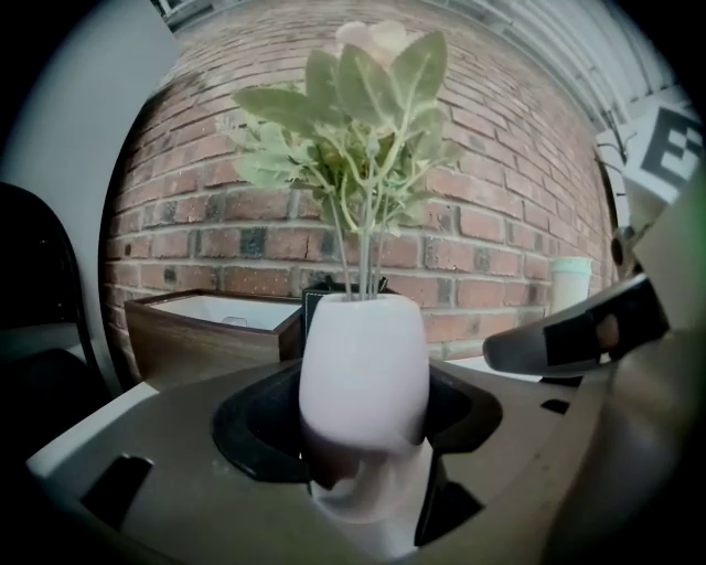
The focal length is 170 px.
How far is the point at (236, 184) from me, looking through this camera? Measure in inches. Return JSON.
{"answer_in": 8.0}
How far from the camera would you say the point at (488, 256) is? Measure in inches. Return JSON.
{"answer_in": 9.5}
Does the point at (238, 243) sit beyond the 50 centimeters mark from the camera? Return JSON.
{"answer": false}
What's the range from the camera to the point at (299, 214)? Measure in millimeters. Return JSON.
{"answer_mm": 215}
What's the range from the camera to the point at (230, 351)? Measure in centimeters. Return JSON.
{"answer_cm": 9.5}
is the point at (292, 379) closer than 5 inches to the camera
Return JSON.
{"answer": true}
